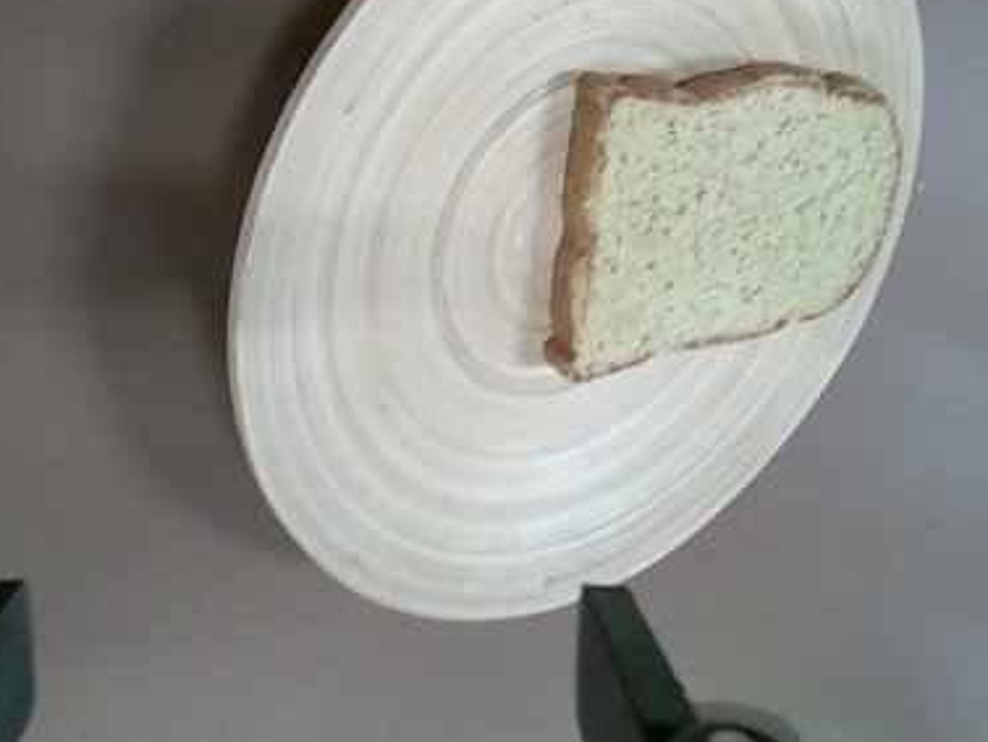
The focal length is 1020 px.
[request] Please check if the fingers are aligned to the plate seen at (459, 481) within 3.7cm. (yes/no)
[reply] No.
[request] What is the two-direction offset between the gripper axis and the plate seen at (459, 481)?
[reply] 4.6cm right, 4.2cm down.
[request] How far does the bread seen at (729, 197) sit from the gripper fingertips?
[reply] 28.2cm.
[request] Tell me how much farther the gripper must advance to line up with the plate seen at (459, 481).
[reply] 23.1cm.
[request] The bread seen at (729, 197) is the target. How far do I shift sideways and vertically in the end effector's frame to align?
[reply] 14.8cm right, 6.9cm up.
